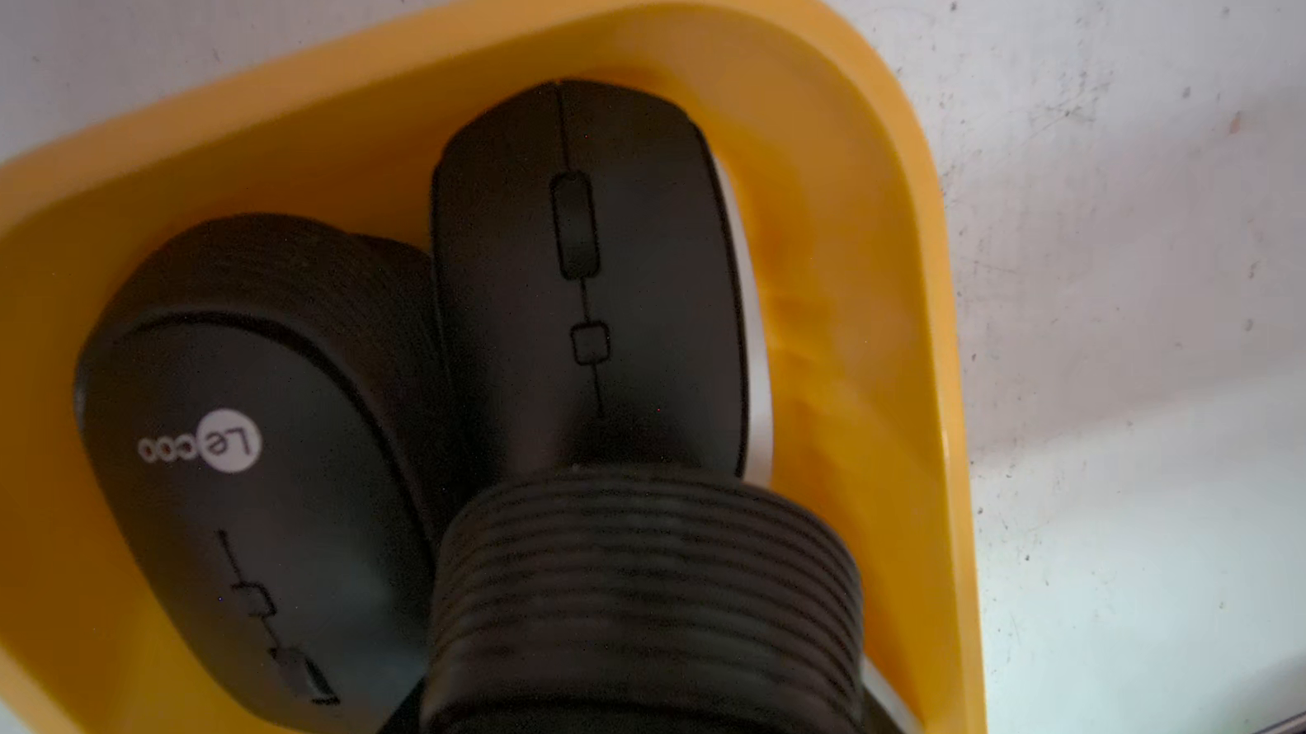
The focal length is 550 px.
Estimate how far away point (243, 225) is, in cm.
8.5
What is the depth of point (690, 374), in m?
0.101
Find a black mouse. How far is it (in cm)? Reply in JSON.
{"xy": [262, 407], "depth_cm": 8.2}
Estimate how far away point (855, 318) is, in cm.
12.9
